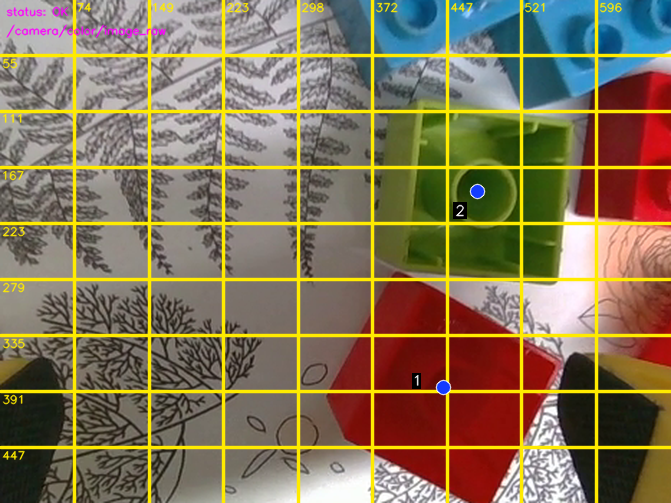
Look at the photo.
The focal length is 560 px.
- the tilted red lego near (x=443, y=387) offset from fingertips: Right: 2.5 cm, down: 0.9 cm, forward: 0.8 cm.
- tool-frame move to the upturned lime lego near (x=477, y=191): Right: 3.5 cm, up: 1.8 cm, forward: 3.4 cm.
